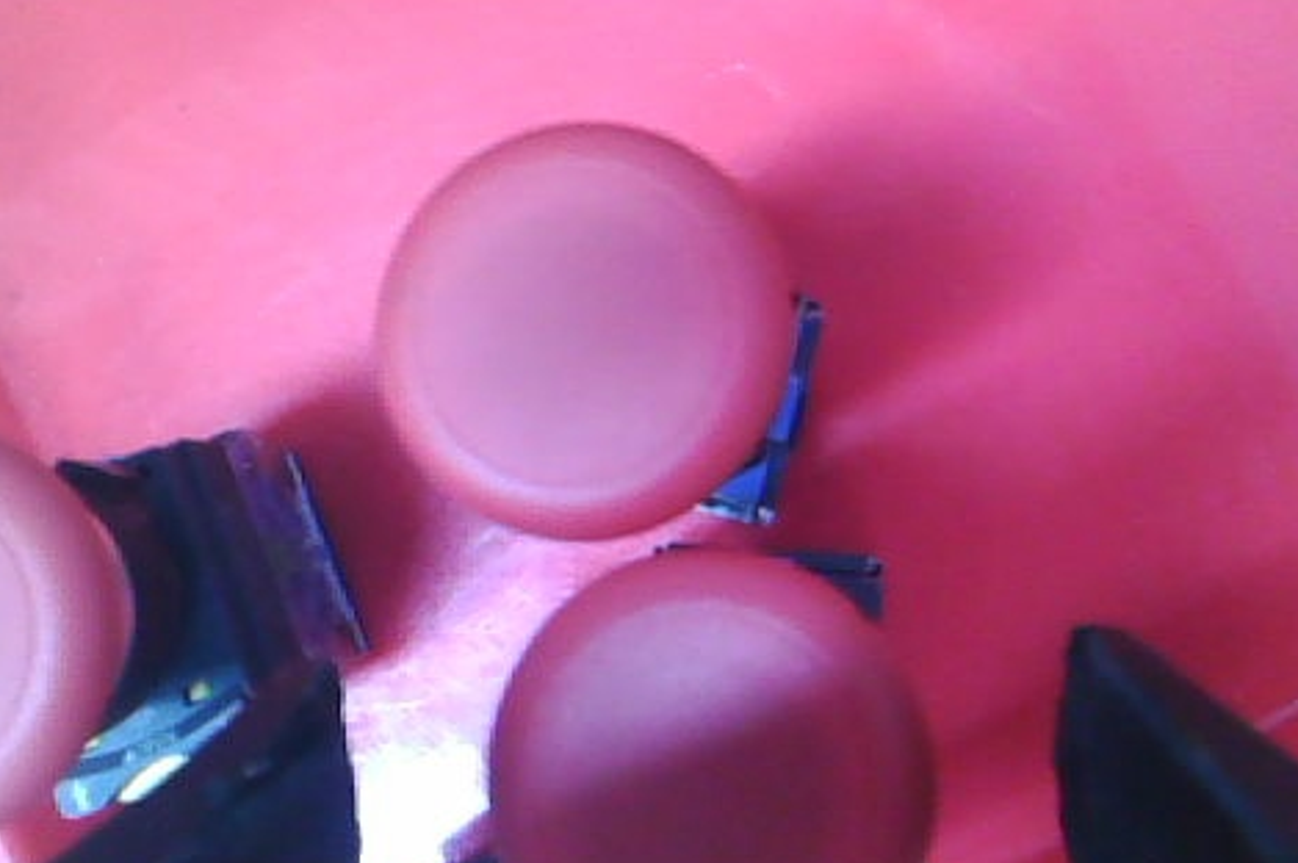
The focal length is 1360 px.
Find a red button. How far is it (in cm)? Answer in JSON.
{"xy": [585, 300], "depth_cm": 12.1}
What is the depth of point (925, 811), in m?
0.114
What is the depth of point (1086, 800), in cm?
10.9
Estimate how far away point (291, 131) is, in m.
0.205
